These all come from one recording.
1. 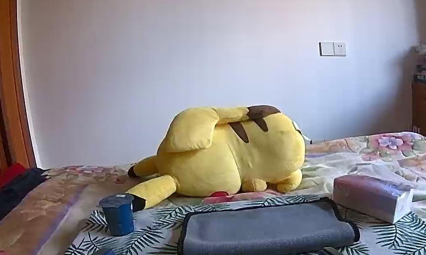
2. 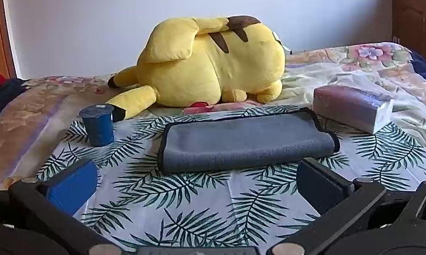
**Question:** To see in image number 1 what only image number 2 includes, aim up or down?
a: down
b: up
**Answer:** a

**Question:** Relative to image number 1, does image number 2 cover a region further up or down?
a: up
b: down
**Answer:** b

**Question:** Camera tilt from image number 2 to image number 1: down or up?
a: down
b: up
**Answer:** b

